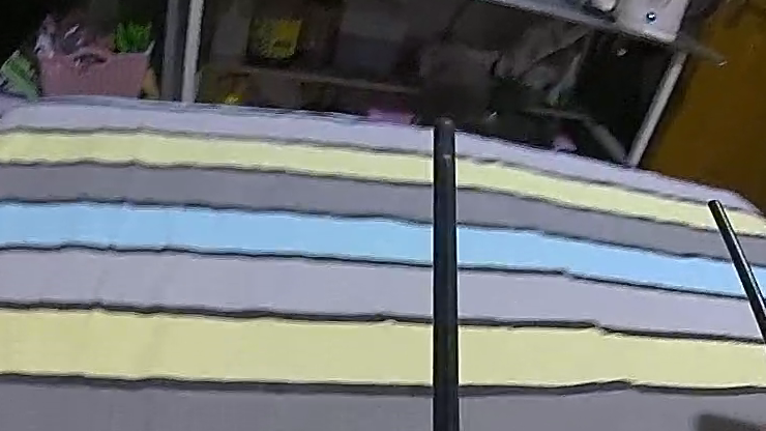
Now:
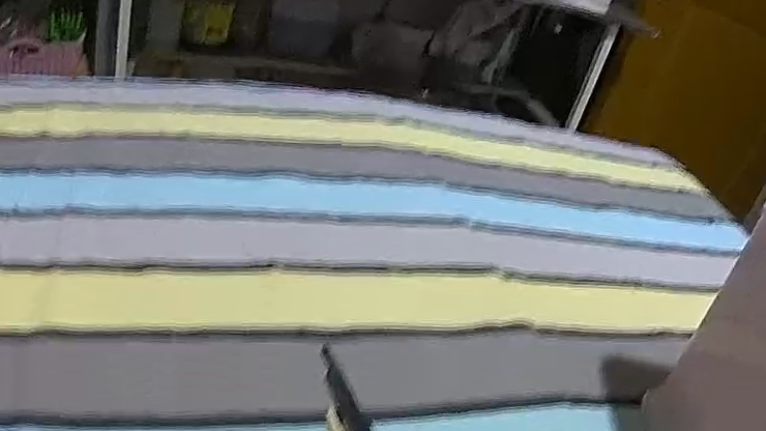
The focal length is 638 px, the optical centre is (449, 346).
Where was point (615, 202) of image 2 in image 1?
[700, 251]
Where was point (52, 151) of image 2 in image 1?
[144, 182]
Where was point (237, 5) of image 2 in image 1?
[305, 21]
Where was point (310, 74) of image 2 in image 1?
[377, 91]
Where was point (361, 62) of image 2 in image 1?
[428, 82]
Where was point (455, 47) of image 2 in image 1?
[521, 69]
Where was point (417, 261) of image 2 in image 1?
[521, 314]
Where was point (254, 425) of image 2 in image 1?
out of view
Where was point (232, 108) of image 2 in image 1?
[325, 142]
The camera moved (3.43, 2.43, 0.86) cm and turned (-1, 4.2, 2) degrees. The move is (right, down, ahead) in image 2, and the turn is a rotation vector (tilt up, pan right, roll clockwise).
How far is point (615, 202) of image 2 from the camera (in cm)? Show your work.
Match in image 1: (700, 251)
Lens distortion: too large to triangulate
Depth ≈ 54.2 cm
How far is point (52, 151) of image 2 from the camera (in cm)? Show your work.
Match in image 1: (144, 182)
Lens distortion: too large to triangulate
Depth ≈ 36.7 cm
